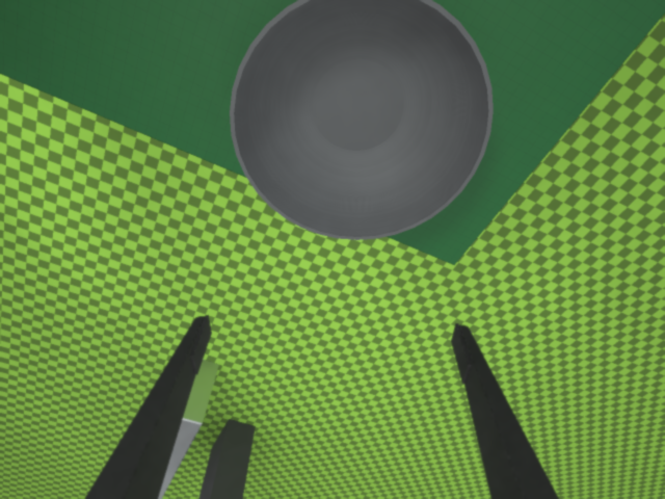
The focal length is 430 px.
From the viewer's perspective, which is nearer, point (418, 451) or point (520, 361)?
point (520, 361)

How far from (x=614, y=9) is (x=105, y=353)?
1.699 meters

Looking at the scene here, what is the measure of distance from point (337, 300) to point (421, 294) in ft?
0.873

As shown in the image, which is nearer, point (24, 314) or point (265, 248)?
point (265, 248)

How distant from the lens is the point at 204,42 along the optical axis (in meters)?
0.332

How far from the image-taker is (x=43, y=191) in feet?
3.823

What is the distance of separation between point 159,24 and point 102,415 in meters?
1.880

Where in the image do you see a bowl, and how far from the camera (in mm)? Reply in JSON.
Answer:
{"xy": [361, 114], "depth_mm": 358}

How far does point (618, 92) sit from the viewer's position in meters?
0.984

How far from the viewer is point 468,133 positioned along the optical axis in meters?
0.327

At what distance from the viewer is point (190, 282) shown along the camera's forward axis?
134.6 cm

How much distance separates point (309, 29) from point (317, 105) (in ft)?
0.205

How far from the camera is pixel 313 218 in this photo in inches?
14.36

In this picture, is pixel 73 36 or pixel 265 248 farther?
pixel 265 248

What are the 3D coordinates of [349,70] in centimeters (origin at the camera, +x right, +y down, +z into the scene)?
(1.3, -14.0, 33.8)

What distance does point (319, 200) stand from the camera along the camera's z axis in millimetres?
375

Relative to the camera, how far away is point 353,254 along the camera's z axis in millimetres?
1270

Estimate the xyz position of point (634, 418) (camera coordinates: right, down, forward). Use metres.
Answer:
(1.206, 0.675, 1.729)
